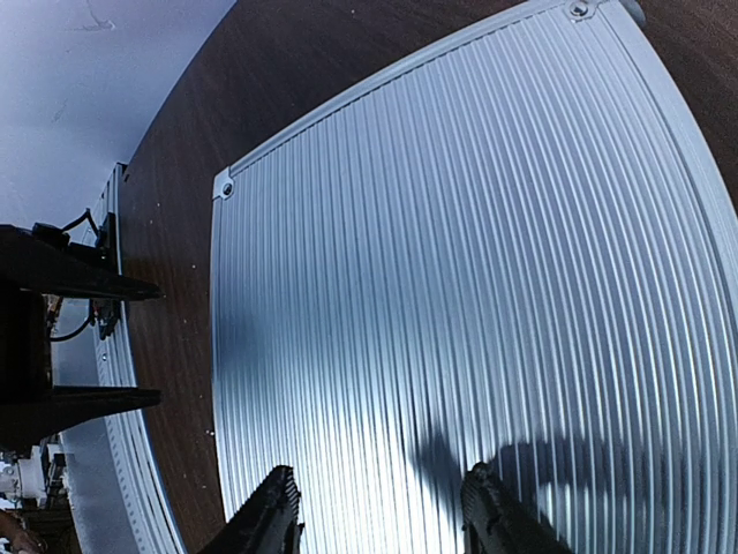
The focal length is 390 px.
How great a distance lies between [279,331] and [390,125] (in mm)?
87

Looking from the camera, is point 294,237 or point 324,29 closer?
point 294,237

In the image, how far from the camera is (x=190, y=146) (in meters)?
0.377

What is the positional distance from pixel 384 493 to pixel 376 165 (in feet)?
0.354

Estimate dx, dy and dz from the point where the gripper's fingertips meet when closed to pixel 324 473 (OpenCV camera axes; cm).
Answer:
(-1.9, 1.4, 2.9)

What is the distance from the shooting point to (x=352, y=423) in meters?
0.119

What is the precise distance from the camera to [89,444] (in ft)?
1.523

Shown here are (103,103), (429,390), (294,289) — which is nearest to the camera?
(429,390)

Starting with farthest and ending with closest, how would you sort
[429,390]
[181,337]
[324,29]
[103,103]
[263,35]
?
[103,103] > [263,35] > [181,337] > [324,29] > [429,390]

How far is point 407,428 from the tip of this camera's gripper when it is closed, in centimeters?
2.0

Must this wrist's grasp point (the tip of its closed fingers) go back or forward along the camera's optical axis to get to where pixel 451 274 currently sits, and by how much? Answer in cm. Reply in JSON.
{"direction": "forward", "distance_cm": 1.8}

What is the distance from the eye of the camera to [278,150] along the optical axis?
16.8cm

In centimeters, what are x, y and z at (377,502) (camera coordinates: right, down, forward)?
(0.1, 7.1, 10.8)

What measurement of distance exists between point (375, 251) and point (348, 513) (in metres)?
0.088

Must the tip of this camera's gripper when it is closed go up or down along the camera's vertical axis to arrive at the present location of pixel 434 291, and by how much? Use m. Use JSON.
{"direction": "up", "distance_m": 0.050}

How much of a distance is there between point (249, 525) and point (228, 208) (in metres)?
0.154

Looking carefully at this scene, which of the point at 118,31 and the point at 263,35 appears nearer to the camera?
the point at 263,35

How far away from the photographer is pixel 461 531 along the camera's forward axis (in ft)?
0.298

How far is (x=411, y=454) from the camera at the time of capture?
105 mm

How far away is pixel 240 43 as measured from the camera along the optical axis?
0.366 m

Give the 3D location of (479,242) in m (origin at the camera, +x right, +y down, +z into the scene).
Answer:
(0.029, -0.009, 0.107)

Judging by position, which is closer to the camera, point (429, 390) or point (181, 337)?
point (429, 390)

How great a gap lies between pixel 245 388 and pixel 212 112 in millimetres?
321

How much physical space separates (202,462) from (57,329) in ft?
2.426

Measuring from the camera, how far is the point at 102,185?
58.9cm

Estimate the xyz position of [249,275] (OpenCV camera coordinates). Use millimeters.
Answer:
(-54, 0, 163)

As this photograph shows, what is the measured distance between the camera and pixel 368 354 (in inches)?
4.74
